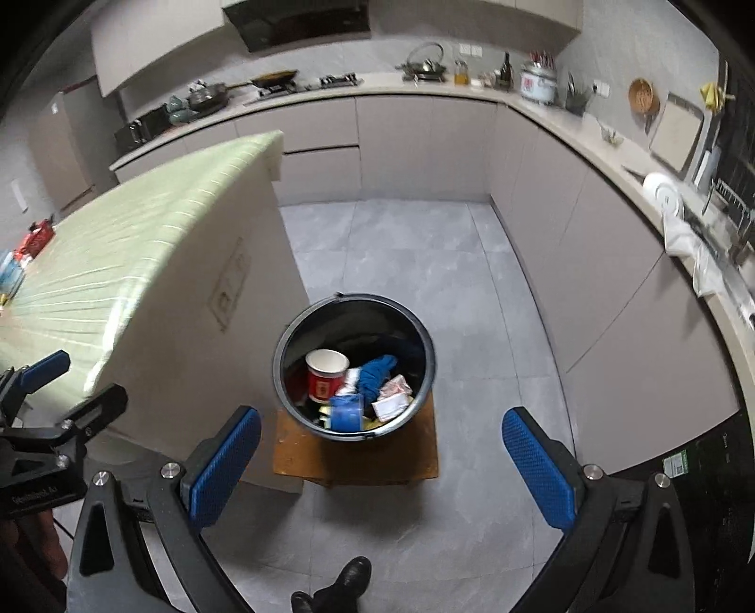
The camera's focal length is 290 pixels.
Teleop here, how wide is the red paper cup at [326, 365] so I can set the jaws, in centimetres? Close to 6.3 centimetres.
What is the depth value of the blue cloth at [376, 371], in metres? 0.514 metres.
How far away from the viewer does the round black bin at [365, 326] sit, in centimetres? About 52.4 centimetres.
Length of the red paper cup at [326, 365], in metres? It comes to about 0.097 metres.
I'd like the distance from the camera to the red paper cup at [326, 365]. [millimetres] Roughly 493 millimetres.
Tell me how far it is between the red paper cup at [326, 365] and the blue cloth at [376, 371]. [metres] About 0.090 metres apart.
